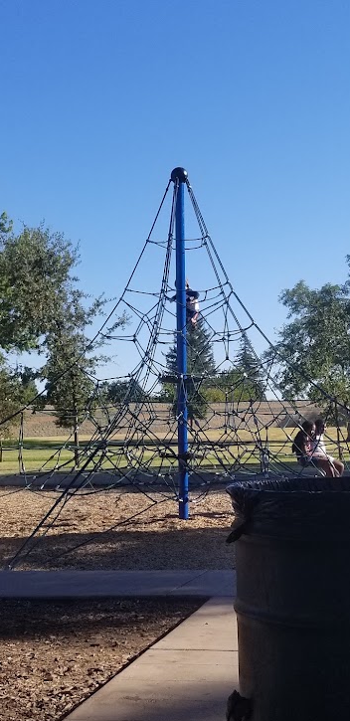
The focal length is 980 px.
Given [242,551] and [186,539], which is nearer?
[242,551]

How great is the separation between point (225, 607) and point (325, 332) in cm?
3878

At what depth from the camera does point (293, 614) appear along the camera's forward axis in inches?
103

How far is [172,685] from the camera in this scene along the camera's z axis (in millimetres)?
5559

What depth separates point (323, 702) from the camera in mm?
2539

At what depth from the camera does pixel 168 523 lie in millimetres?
13330

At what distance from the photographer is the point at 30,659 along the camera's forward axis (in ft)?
20.9

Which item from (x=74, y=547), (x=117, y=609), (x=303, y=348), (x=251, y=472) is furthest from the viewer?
(x=303, y=348)

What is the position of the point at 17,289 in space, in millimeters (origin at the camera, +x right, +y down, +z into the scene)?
(-4932, -2208, 30608)

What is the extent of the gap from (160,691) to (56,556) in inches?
224

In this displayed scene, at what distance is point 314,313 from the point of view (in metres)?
48.7

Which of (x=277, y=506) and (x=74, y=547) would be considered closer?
(x=277, y=506)

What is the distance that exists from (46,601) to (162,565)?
2044mm

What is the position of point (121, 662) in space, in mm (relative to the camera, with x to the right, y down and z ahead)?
(-342, 1942, 6250)

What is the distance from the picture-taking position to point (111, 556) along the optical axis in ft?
35.7

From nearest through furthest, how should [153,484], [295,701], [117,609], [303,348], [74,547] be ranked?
[295,701] → [117,609] → [74,547] → [153,484] → [303,348]

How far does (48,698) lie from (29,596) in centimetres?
313

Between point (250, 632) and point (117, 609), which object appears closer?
point (250, 632)

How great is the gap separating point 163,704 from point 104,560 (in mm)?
5522

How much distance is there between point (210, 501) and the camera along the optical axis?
640 inches

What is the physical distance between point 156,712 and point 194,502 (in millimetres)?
10915

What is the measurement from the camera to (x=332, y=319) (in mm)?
46486

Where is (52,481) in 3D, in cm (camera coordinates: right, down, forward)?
(-266, 263, 2114)
